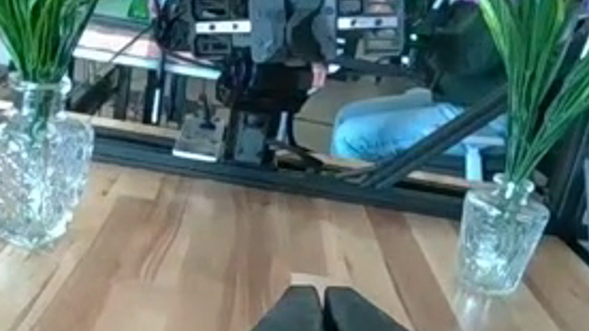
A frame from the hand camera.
<question>Would the vase make it through a 3 centimeters-wide passage? (Y/N)</question>
<answer>N</answer>
<question>longest dimension the vase</question>
<answer>approximately 9.5 centimeters</answer>
<question>So how far away from us is the vase in this picture?</question>
<answer>approximately 56.6 centimeters</answer>
